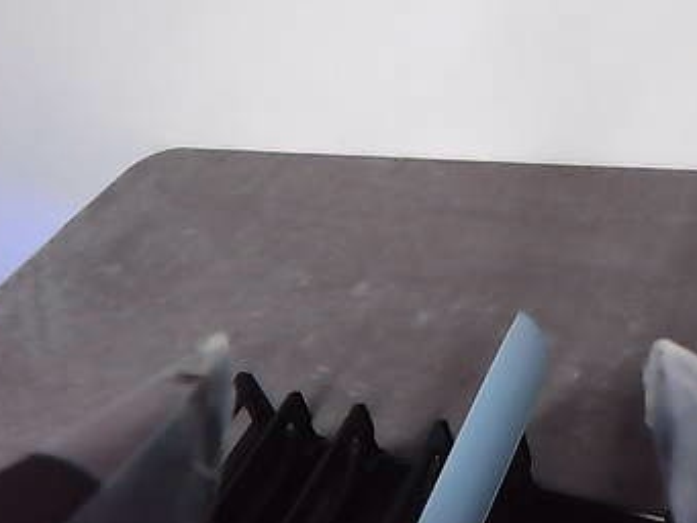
the point at (338, 129) distance from viewpoint: 1.013 meters.
camera proximity the point at (606, 111) vs the rack at (323, 481): The rack at (323, 481).
depth to the point at (56, 15): 1.088 meters.
camera-nearest of the point at (137, 231) and the point at (397, 227): The point at (397, 227).
farther from camera (the point at (229, 86) vs the point at (614, 1)): The point at (229, 86).
